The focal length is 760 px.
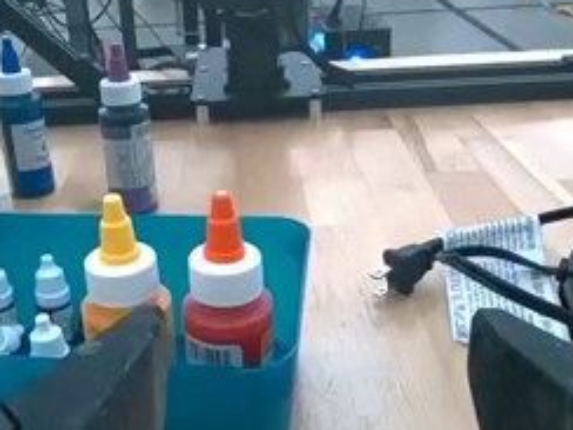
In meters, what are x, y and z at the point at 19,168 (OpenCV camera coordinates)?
(-0.200, -0.035, 0.564)

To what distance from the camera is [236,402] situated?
274 millimetres

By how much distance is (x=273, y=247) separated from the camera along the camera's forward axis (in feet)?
1.261

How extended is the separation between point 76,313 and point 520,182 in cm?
35.3

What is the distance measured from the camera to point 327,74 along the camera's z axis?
773 millimetres

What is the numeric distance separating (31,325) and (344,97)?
44.2 cm

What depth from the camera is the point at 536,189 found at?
1.858 feet

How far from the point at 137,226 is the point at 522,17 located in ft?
11.976

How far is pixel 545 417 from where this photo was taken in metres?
0.084

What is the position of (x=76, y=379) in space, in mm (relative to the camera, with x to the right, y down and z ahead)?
(-22, 17, 80)

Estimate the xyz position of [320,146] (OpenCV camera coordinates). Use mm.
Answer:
(28, -58, 660)

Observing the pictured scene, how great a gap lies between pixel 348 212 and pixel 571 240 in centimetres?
14.7

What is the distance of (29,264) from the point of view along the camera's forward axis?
36.9 centimetres

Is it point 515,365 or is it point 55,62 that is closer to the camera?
point 515,365

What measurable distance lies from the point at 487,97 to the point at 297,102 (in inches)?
7.40

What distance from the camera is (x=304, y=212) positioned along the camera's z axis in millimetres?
541

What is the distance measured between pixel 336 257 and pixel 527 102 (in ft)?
1.198

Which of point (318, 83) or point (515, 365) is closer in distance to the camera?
point (515, 365)

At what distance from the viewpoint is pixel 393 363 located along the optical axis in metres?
0.378

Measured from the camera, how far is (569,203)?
543 millimetres
